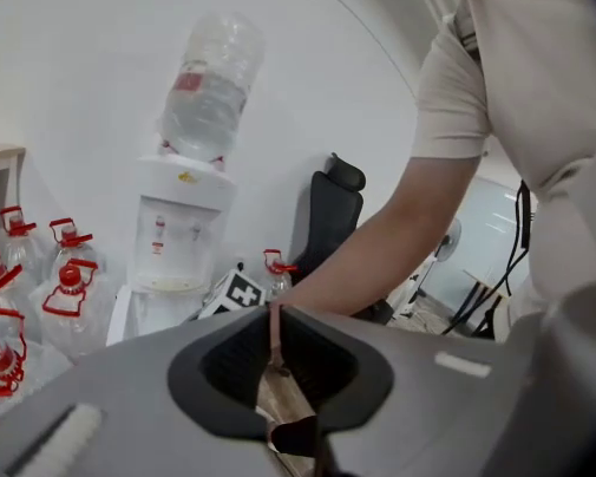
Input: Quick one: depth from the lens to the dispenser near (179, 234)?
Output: 46.7 centimeters.
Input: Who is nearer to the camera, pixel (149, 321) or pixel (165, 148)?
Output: Pixel (165, 148).
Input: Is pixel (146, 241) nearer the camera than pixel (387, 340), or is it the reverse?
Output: Pixel (387, 340).
